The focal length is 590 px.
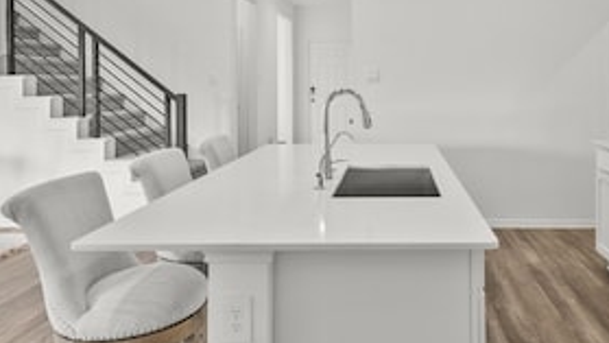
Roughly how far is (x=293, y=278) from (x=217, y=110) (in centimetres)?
570

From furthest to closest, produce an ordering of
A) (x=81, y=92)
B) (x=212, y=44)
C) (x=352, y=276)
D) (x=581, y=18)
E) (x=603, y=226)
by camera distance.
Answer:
(x=212, y=44) → (x=81, y=92) → (x=581, y=18) → (x=603, y=226) → (x=352, y=276)

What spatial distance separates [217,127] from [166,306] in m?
5.44

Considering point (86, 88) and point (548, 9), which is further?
point (86, 88)

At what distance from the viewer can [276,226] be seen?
70.4 inches

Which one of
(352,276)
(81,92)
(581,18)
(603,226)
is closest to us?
(352,276)

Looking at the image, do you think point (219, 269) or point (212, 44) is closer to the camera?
point (219, 269)

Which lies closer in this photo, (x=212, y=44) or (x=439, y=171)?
(x=439, y=171)

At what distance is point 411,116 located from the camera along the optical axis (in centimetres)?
496

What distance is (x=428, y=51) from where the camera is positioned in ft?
15.9

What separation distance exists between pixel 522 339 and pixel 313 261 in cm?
168

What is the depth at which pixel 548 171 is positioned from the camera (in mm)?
4844

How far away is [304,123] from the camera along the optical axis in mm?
10006

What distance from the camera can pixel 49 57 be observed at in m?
6.76

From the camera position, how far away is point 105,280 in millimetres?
2086

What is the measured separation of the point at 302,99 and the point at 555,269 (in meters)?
6.60

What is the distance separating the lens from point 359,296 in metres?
1.69

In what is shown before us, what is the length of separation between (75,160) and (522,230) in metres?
4.00

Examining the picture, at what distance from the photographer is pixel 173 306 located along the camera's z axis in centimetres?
195

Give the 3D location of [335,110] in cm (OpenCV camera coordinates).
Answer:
(44, -85, 795)

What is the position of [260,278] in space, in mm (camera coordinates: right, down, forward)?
(-106, 279, 1690)

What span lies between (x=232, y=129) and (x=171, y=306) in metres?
5.26

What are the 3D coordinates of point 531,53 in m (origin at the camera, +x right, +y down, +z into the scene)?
(1.94, -1.00, 4.72)
